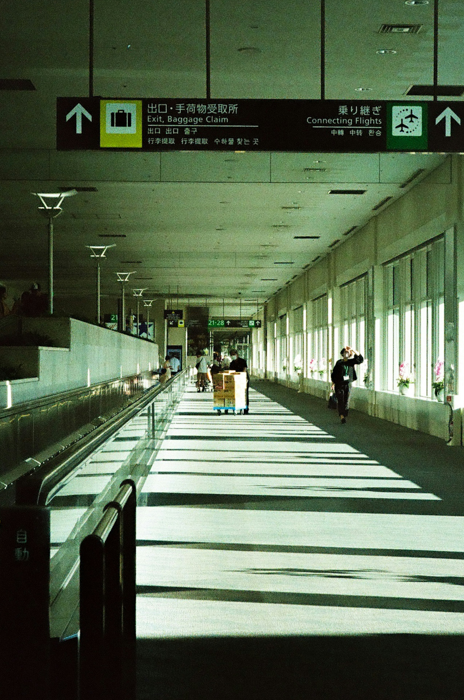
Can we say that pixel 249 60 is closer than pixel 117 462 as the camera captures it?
No

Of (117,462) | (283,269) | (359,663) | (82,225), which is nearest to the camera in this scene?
(359,663)

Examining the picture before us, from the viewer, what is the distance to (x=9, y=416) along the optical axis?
11.4 metres

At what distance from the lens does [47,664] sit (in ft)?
8.83

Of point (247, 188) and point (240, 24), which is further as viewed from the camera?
point (247, 188)

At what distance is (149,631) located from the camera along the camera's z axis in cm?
538

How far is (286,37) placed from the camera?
11674 mm

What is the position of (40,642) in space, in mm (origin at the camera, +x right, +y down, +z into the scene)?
(-499, 764, 2671)

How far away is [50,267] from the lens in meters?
24.0

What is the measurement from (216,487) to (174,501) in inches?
50.4

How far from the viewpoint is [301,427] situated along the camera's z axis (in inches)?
884

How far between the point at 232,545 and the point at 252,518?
147 centimetres

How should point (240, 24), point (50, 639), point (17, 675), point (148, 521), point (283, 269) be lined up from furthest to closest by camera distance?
point (283, 269), point (240, 24), point (148, 521), point (50, 639), point (17, 675)

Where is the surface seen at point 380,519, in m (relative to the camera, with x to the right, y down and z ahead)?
(1.38, 1.57, 9.40)

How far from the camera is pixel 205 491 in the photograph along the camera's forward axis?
11.4 m

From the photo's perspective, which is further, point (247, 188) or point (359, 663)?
point (247, 188)

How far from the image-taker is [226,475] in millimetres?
13150

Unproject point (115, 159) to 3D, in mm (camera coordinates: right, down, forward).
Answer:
(-2147, -3514, 19125)

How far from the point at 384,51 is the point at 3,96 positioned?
5.43m

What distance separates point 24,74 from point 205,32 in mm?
2985

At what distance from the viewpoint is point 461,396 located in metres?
18.1

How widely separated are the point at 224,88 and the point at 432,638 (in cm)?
1024

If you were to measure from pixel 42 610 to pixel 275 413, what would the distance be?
2534 cm
